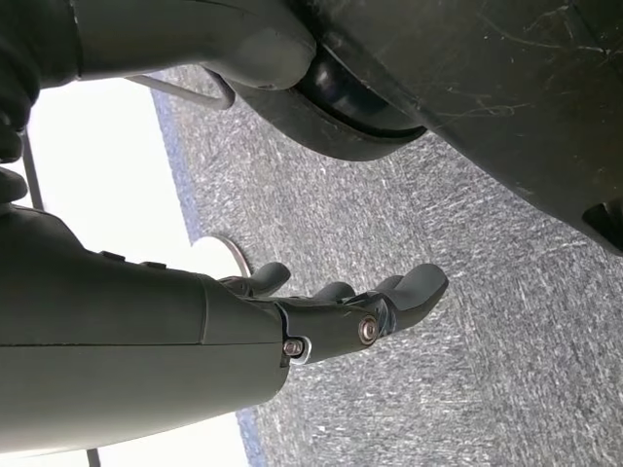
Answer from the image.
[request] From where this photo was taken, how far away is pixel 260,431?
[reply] About 1156 millimeters.
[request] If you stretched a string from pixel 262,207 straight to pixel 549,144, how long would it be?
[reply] I'd say 943 millimeters.
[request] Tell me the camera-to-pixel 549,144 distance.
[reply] Approximately 155 millimeters.
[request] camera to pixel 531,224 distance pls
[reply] About 627 millimeters.
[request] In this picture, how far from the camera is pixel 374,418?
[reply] 879 millimeters from the camera.
